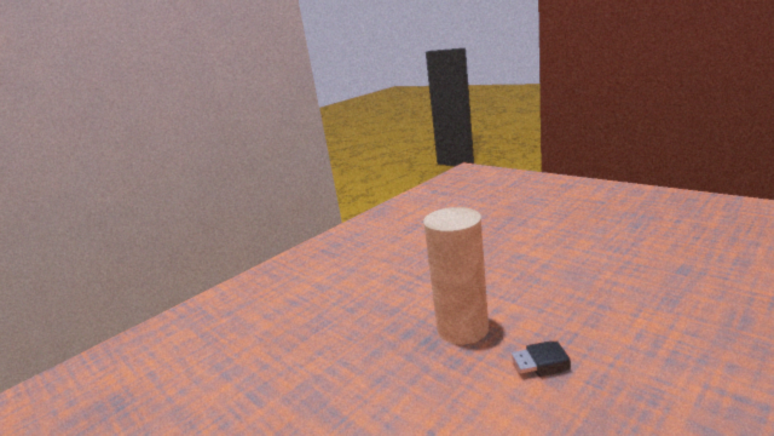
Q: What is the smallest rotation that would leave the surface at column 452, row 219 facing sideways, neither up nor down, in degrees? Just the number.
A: 90
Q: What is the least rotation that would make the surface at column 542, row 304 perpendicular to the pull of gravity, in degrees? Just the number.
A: 0
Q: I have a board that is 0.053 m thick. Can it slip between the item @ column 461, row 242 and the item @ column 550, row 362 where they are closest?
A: No
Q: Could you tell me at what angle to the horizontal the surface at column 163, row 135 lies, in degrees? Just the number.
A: 90
